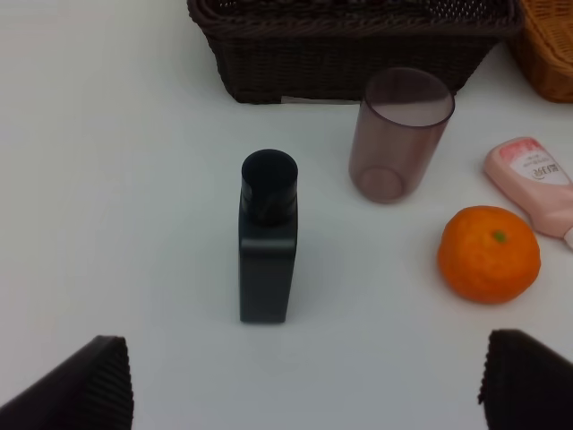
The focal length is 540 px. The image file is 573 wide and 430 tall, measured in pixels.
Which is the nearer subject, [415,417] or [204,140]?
[415,417]

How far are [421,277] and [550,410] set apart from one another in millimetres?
341

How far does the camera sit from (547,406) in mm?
97

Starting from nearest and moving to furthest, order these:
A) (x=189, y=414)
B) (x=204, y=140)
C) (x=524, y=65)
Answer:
(x=189, y=414) < (x=204, y=140) < (x=524, y=65)

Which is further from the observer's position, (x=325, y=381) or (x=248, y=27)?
(x=248, y=27)

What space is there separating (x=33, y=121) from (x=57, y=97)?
1.44 inches

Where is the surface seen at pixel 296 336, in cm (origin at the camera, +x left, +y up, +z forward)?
(-0.4, -8.6, 39.4)

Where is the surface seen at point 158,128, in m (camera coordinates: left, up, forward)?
(0.124, 0.083, 0.506)

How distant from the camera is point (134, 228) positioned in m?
0.44

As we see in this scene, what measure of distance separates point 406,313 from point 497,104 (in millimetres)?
273

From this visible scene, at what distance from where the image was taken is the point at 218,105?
531 mm

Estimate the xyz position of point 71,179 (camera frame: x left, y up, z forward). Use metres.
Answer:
(0.186, 0.032, 0.462)

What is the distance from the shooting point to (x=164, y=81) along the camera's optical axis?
1.789 ft

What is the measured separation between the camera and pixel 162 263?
0.42 meters

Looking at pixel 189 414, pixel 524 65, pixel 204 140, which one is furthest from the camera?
pixel 524 65

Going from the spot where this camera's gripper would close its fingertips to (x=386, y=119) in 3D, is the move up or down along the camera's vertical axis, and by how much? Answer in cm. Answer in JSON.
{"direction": "up", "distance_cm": 9.9}

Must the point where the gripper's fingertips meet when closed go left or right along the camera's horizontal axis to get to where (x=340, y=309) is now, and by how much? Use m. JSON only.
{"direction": "right", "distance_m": 0.034}

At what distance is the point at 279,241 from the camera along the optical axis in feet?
0.97

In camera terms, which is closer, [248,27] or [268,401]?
[268,401]

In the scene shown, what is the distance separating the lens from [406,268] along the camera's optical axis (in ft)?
1.43

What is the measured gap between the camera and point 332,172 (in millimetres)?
491

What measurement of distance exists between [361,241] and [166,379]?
186mm

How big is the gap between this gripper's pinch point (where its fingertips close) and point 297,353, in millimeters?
270

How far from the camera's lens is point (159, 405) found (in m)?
0.36

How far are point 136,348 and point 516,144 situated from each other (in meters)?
0.35

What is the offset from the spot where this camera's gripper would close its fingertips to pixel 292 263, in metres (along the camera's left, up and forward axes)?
(0.003, 0.004, 0.186)

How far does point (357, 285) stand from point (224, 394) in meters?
0.13
